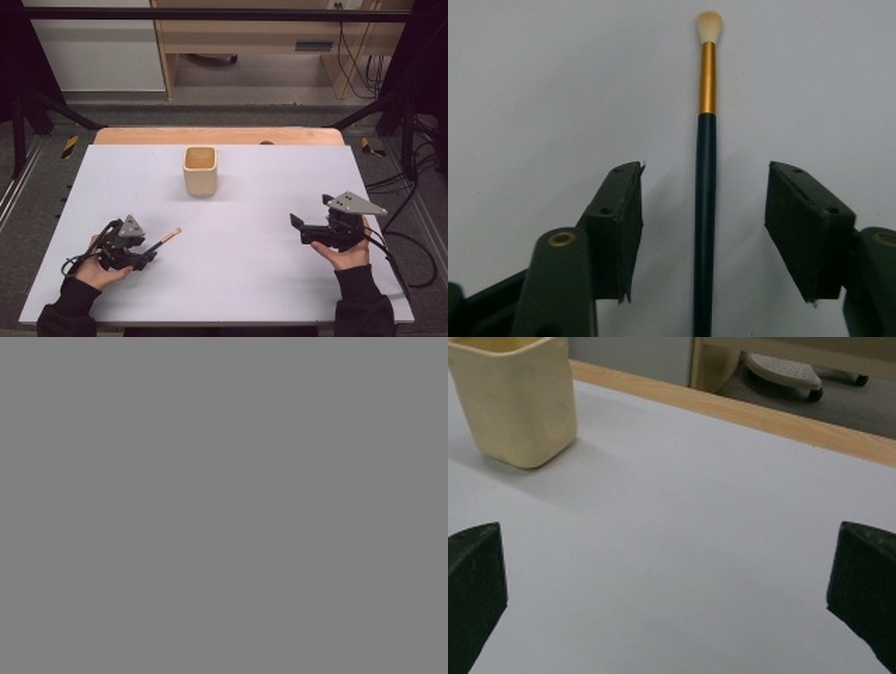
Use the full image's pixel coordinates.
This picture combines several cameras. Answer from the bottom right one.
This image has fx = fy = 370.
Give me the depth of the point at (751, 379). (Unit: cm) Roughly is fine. 190 cm
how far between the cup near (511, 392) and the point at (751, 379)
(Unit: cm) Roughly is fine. 179 cm
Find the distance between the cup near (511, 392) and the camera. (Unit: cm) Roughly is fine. 27 cm
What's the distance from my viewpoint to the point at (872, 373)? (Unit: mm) 1246 mm
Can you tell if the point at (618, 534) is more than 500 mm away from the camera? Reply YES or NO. NO
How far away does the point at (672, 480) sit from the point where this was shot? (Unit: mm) 332 mm
